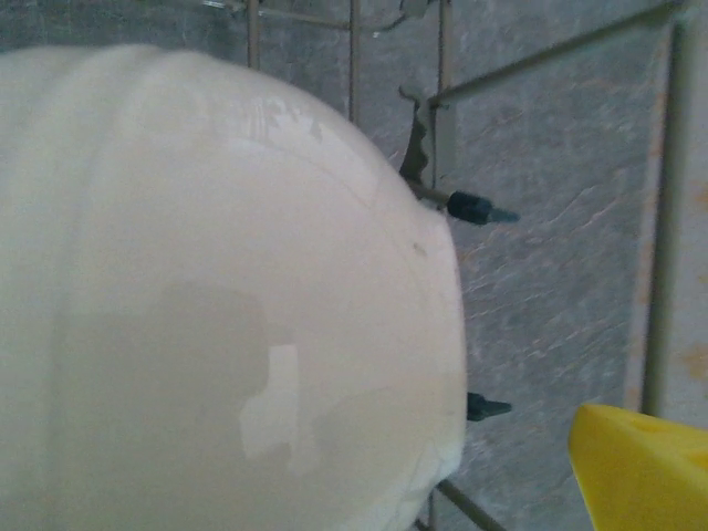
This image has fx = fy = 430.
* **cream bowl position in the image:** 221,299
